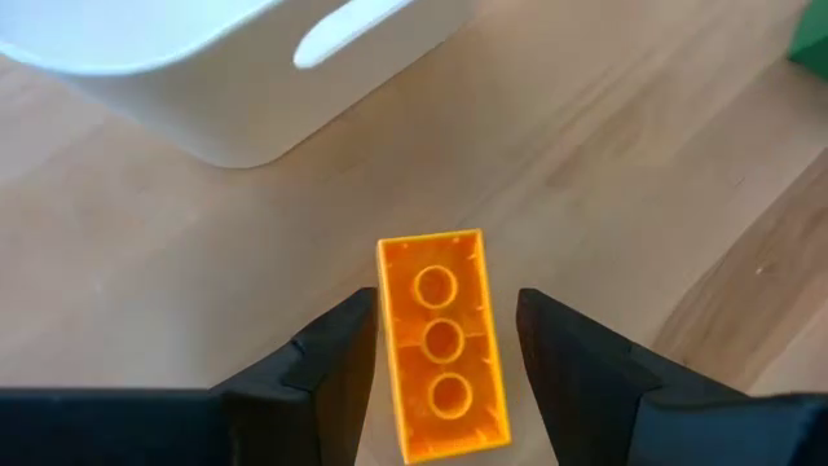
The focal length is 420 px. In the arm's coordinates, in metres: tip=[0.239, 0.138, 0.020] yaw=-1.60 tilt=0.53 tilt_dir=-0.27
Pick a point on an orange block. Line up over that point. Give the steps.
Orange block: pixel (440, 343)
Spot straight below the gripper: (452, 309)
Offset right in the image ≈ -0.003 m
Offset up in the image ≈ -0.008 m
Image right, in the arm's axes = (cos(yaw), sin(yaw)) = (cos(-1.60), sin(-1.60)) = (-0.029, -1.000)
Image up, in the arm's axes = (-sin(yaw), cos(yaw)) = (1.000, -0.029)
Move = offset right × image right + offset up × image up = -0.003 × (-0.029, -1.000) + (-0.008) × (1.000, -0.029) = (-0.008, 0.003) m
Goal = tip + move = (0.239, 0.138) + (-0.008, 0.003) = (0.231, 0.141) m
Length of the move = √((-0.008)² + 0.003²) = 0.009 m
Lined up before the move (within 0.02 m)? 0.009 < 0.02, so yes
